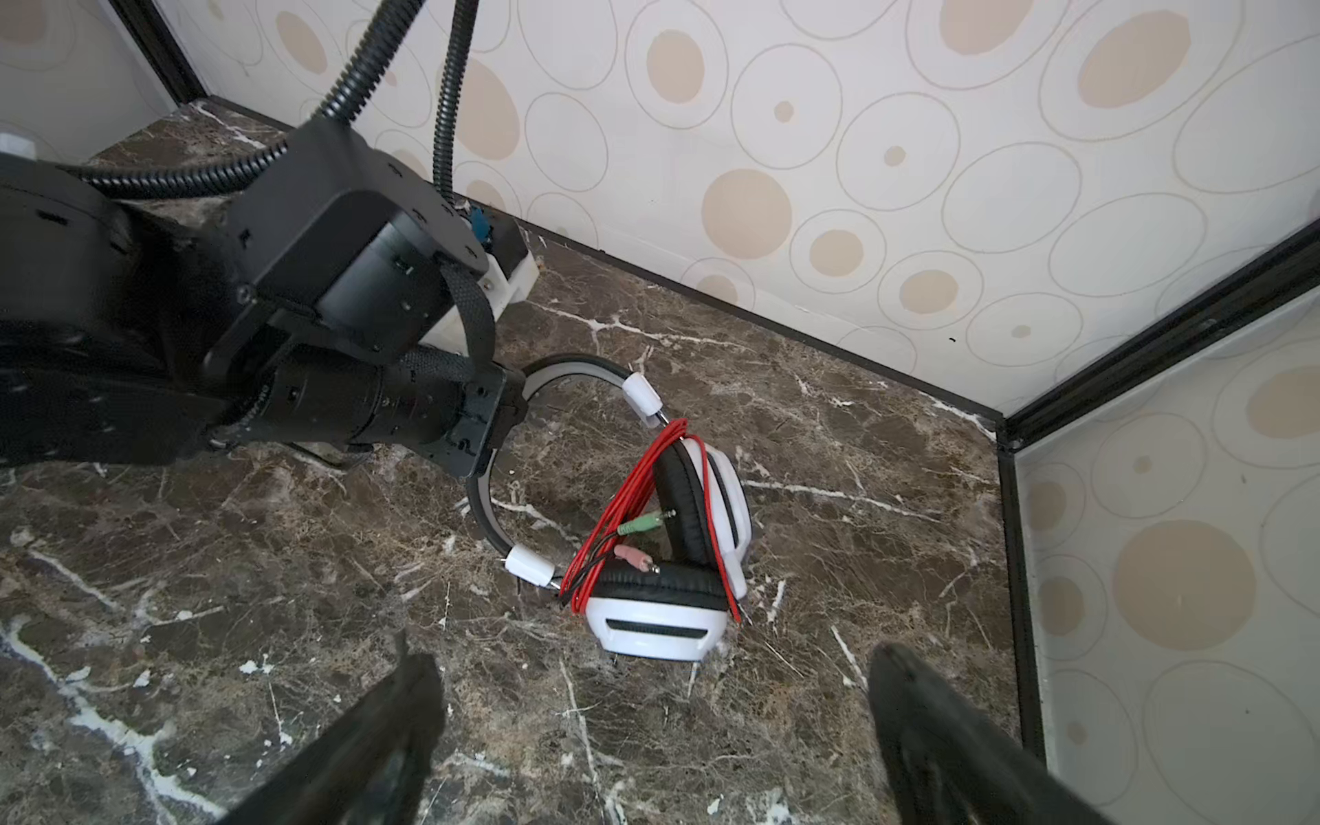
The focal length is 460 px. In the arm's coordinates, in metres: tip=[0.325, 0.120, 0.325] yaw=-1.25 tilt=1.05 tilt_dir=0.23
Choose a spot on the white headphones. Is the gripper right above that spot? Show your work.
White headphones: at (664, 621)
Where the gripper would land: (588, 711)
Error right in the image ≈ 0.037 m
Error up in the image ≈ 0.041 m
Image right, in the arm's axes = (cos(yaw), sin(yaw)) = (cos(-1.25), sin(-1.25)) = (0.315, -0.949)
Image up, in the arm's axes = (-sin(yaw), cos(yaw)) = (0.949, 0.315)
Move = error right × image right + error up × image up = 0.037 × (0.315, -0.949) + 0.041 × (0.949, 0.315) = (0.051, -0.022) m
Target = tip + move = (0.325, 0.120) + (0.051, -0.022) = (0.376, 0.098) m
Distance to move = √(0.051² + (-0.022)²) = 0.056 m
Lined up (within 0.02 m)? 0.056 ≥ 0.02, so no
